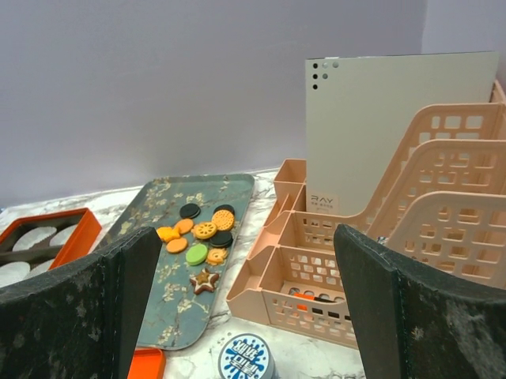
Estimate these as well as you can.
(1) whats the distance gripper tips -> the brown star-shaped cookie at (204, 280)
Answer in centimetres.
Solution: 40.9 centimetres
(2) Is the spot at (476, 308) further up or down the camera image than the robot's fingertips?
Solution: down
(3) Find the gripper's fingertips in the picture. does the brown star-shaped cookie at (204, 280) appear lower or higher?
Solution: lower
